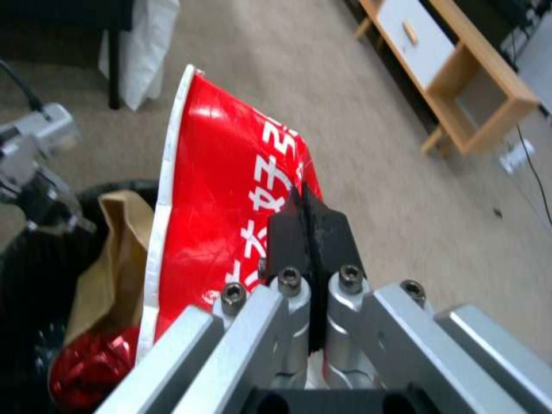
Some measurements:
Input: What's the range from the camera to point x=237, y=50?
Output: 116.3 centimeters
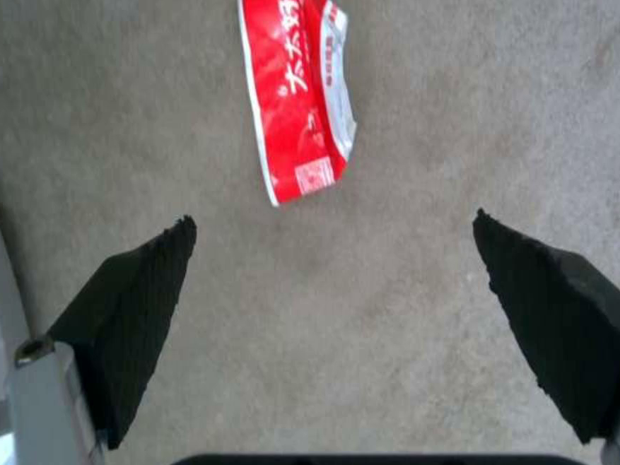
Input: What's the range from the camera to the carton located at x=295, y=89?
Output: 34.5 centimeters
